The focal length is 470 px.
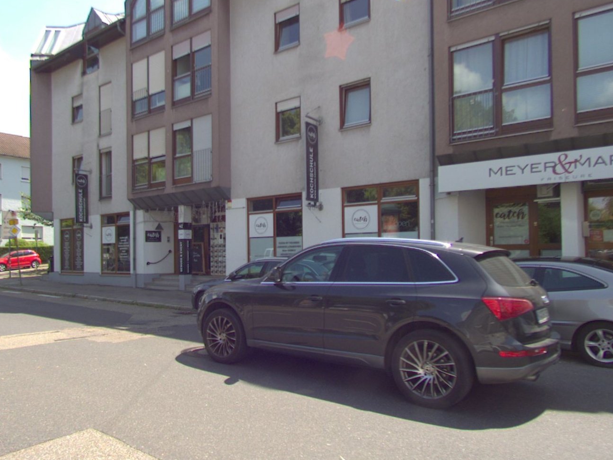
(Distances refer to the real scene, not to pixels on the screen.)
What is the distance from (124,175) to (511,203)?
1428cm

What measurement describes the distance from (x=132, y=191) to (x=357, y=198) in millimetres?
8881

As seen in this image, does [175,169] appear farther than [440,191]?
Yes

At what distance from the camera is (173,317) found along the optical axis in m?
12.3

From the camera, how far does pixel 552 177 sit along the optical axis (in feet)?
34.0

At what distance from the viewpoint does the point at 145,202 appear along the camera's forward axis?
17332mm

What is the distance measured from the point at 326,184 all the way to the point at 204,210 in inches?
198

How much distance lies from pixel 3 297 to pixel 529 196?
19.5 metres

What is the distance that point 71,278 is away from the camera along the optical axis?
2120cm

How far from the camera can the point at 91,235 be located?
20.2m

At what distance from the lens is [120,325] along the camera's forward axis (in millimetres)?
10516

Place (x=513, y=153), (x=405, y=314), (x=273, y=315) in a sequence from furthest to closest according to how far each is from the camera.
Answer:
(x=513, y=153) → (x=273, y=315) → (x=405, y=314)

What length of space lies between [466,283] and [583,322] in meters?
0.92

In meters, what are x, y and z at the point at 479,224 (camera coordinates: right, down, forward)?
(4.27, -0.12, 12.50)

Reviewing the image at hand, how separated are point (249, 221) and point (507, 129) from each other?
7.82m

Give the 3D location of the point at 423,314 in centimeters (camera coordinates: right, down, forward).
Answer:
(111, 79, 470)

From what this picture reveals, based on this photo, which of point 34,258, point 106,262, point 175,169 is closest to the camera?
point 175,169

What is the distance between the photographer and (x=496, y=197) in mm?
12720

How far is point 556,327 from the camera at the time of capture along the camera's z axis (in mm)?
4064

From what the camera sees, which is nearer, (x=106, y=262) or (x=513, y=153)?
(x=513, y=153)

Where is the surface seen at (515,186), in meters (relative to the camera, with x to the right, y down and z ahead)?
(4.37, -0.89, 10.72)

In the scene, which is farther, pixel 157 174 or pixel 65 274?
pixel 65 274

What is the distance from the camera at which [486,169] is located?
11.0m
